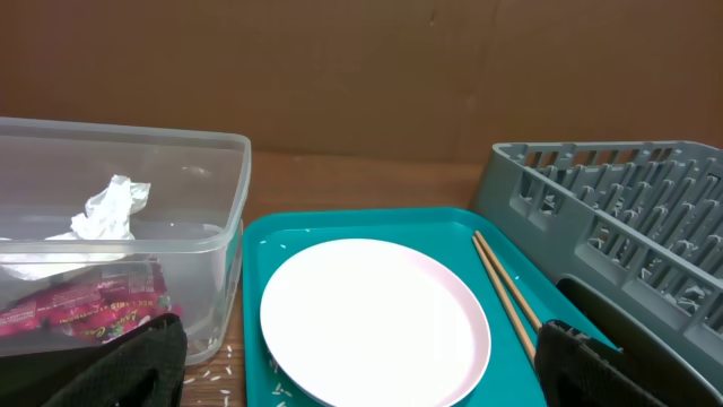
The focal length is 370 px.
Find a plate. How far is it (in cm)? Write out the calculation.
Pixel: (375, 328)
Edge pixels: (261, 322), (487, 322)
Apparent span = 487 - 261 = 226 px
Real span ~ 18.2 cm
Distance from the camera = focal length * real span / apparent span = 370 * 18.2 / 226 = 29.8 cm
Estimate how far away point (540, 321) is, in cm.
34.4
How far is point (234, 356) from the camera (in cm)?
27.2
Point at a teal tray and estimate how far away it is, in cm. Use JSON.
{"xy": [435, 230], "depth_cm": 45.7}
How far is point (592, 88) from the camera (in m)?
0.648
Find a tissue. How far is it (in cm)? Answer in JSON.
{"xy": [102, 224], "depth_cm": 30.1}
